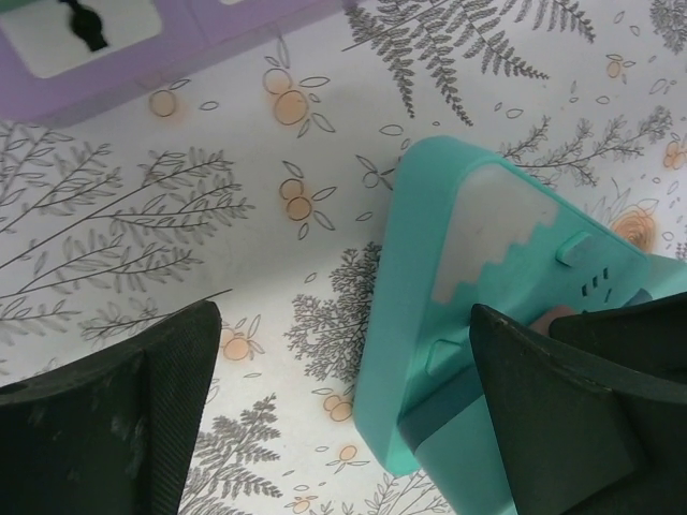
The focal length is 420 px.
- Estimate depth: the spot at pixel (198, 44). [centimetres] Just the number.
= 11.1
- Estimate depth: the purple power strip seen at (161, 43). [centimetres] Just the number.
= 10.8
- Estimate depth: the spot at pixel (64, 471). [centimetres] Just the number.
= 6.8
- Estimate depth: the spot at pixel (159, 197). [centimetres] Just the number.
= 14.6
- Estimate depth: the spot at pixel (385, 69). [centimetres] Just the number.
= 16.0
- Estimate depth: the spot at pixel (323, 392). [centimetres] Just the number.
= 18.8
